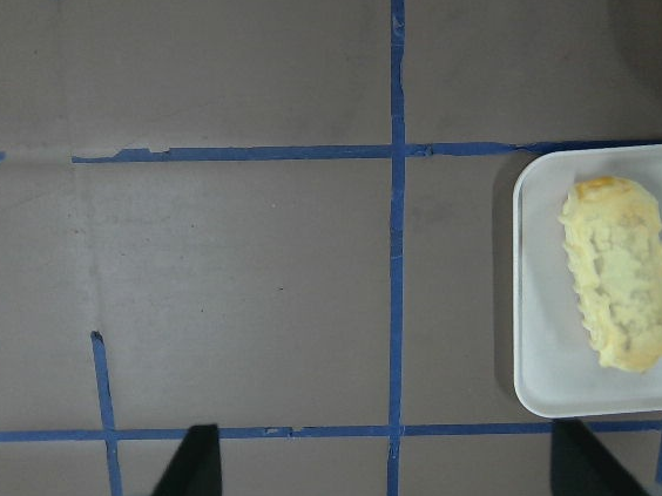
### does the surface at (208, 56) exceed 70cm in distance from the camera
no

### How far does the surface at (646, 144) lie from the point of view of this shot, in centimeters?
41.2cm

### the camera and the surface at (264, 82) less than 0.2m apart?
no

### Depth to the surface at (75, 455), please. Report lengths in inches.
19.1in

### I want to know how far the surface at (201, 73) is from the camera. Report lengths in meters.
0.404m

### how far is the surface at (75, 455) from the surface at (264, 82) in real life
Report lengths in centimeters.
36.1cm

